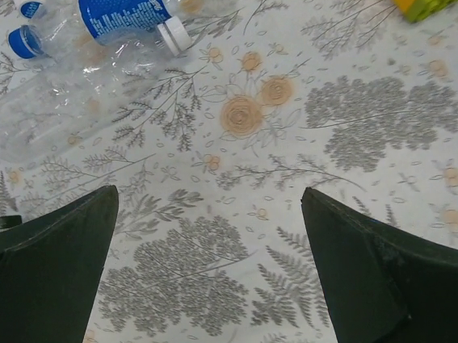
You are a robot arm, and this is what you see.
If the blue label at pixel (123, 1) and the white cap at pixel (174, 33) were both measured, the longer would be the blue label.
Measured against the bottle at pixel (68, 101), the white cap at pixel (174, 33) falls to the right in the image.
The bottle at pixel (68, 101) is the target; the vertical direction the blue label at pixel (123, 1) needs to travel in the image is down.
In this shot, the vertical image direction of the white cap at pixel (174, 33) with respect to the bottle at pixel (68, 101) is up.
